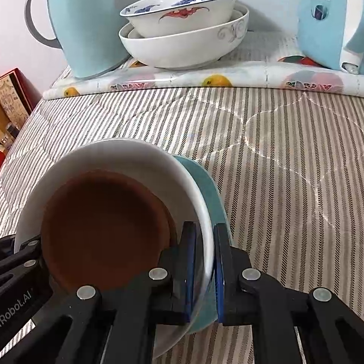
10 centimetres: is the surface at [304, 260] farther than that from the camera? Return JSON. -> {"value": true}
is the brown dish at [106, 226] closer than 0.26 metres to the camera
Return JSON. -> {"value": true}
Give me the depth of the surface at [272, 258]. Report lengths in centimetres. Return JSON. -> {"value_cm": 17.0}
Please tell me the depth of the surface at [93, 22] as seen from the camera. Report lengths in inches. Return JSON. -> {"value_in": 11.4}
